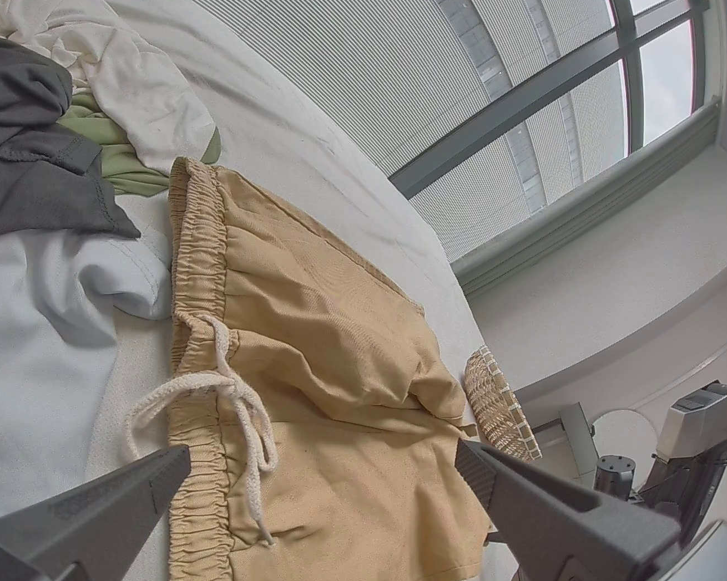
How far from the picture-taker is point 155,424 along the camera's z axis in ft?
0.380

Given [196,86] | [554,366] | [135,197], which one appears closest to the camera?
[135,197]

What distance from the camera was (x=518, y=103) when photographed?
3.837 feet

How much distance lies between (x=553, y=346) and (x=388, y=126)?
5.496 feet

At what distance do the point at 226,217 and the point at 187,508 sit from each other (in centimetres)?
17.6

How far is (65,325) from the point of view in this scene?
0.289 feet

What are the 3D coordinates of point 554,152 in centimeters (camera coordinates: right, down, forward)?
(118.5, -83.3, 152.7)

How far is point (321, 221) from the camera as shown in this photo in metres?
0.404

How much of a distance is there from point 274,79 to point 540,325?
201.8 cm

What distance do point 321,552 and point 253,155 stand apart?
0.419 m

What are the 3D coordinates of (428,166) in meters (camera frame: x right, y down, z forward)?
(0.336, -0.618, 1.383)

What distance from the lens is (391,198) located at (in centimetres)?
101.8

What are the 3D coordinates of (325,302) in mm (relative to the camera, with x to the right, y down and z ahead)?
(-25, 8, 187)

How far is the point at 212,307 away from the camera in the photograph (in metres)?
0.145

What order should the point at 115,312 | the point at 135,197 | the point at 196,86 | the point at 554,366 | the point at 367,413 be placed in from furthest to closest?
1. the point at 554,366
2. the point at 196,86
3. the point at 367,413
4. the point at 135,197
5. the point at 115,312

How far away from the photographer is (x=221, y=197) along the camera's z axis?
185 mm

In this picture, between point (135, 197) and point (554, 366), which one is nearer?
point (135, 197)

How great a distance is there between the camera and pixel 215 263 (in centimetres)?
15.5

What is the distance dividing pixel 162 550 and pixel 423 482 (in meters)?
0.265

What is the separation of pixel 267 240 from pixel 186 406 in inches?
5.09

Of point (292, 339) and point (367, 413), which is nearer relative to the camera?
point (292, 339)

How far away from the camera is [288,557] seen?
0.412ft
